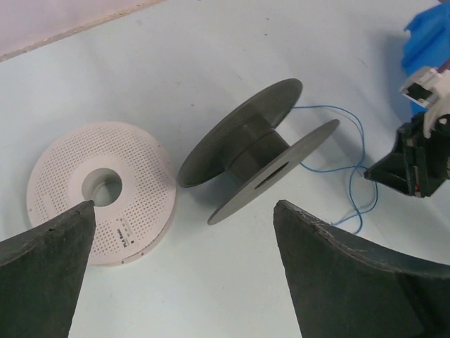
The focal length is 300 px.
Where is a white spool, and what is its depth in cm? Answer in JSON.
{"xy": [110, 154], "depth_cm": 42.4}
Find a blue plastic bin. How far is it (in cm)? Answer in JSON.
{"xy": [441, 34], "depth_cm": 48.0}
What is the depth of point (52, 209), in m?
0.39
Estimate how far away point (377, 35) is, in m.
0.59
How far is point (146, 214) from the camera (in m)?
0.40
